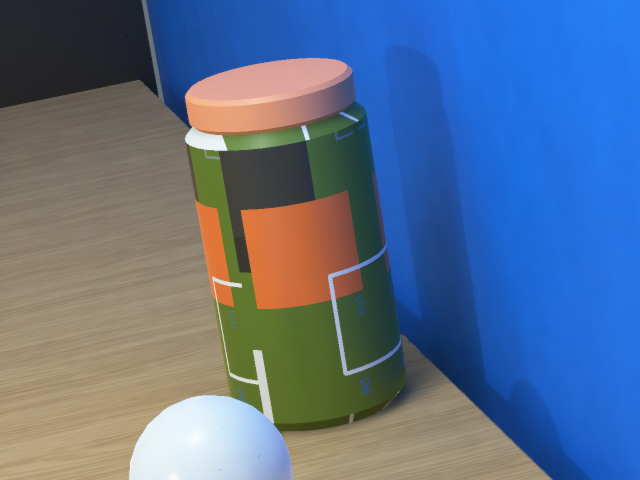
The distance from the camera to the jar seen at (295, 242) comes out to 100.9cm.
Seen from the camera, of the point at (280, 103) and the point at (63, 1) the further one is the point at (63, 1).
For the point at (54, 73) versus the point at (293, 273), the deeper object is the point at (54, 73).
